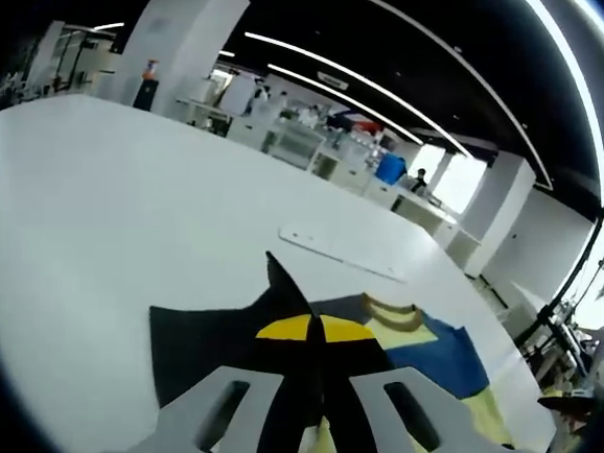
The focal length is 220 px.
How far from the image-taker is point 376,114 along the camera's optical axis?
5874 mm

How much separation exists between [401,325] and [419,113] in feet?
18.283

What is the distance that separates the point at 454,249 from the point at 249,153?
4341mm

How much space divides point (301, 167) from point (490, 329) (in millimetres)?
2083

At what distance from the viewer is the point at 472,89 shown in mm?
2191

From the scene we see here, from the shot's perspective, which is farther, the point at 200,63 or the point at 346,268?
the point at 200,63

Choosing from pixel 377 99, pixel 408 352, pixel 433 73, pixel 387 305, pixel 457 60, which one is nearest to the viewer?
pixel 408 352

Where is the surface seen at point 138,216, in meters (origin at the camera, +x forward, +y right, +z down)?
(0.259, -0.239, -0.013)

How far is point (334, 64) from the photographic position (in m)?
4.041

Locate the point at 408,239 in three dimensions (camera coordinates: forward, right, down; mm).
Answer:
(731, 379, 48)

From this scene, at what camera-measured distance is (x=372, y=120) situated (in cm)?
609.8

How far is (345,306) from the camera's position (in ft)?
0.974

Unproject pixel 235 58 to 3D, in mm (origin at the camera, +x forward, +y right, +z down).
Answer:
(4680, -1936, -4637)

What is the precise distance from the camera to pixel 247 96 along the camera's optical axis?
1974mm

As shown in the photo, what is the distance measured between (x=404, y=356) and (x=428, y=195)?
4567 mm

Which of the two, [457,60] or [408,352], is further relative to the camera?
[457,60]

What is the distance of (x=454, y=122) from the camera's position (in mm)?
3772

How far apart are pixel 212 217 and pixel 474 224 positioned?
4.704 meters

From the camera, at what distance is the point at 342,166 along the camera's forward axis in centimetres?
225.2

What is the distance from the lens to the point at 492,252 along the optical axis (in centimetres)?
325.7

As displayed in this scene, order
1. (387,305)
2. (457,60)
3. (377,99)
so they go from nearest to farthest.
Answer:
(387,305)
(457,60)
(377,99)

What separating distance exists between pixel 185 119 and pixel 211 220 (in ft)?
8.816

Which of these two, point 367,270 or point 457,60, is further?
point 457,60
